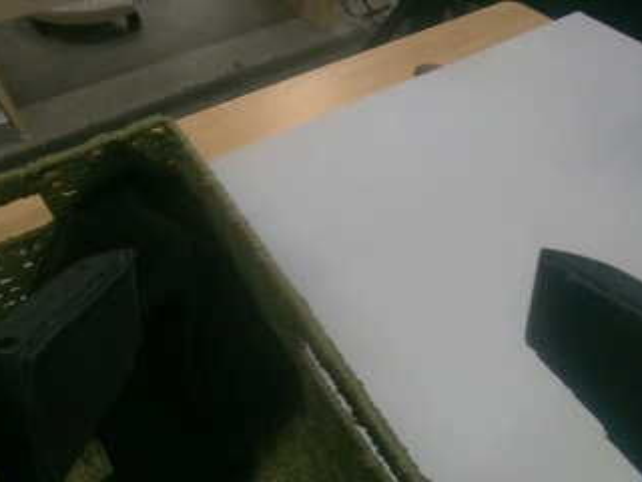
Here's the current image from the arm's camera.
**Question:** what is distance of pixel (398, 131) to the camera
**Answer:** About 45.1 centimetres

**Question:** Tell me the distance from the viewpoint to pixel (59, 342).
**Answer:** About 6.1 centimetres

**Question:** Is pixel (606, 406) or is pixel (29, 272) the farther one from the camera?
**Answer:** Pixel (29, 272)

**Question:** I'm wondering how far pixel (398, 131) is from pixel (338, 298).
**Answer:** About 20.6 centimetres

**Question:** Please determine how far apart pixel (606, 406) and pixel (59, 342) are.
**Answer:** About 9.0 centimetres

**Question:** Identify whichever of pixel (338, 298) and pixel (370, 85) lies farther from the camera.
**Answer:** Pixel (370, 85)

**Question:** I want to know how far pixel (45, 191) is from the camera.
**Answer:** About 23.9 centimetres

